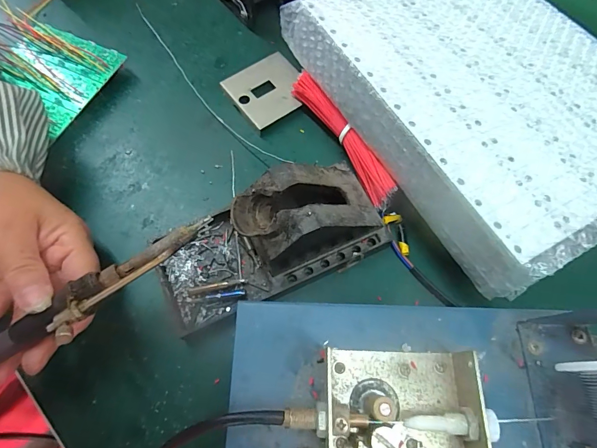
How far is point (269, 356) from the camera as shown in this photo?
175 mm

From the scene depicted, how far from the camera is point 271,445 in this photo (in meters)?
0.16

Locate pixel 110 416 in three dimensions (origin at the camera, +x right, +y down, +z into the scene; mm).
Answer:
(-118, 120, 225)

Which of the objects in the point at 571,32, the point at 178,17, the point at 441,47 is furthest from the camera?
the point at 178,17

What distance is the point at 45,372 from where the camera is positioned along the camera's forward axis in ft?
0.76

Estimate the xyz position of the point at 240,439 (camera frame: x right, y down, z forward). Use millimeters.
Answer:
(-26, 96, 161)

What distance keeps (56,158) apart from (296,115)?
0.20 metres

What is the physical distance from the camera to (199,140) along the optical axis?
31.2 cm

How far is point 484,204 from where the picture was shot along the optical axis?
20.8 cm

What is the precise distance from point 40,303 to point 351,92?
0.764ft

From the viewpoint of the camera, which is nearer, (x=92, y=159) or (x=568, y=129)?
(x=568, y=129)

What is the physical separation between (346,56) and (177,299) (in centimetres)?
20.5

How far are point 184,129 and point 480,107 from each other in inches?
9.22

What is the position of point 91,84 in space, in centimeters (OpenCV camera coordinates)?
(-17.9, -12.1, 31.1)

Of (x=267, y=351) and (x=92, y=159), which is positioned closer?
(x=267, y=351)

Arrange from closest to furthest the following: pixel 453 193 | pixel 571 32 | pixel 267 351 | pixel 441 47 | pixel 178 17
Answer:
pixel 267 351 < pixel 453 193 < pixel 441 47 < pixel 571 32 < pixel 178 17

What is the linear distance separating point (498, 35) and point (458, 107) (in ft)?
0.35

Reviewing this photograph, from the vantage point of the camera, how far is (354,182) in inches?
10.58

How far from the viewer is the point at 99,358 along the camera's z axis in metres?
0.24

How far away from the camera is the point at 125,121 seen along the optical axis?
319 mm

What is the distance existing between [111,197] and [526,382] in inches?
11.62

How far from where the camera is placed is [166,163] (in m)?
0.30

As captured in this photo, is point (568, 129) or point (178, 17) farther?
point (178, 17)
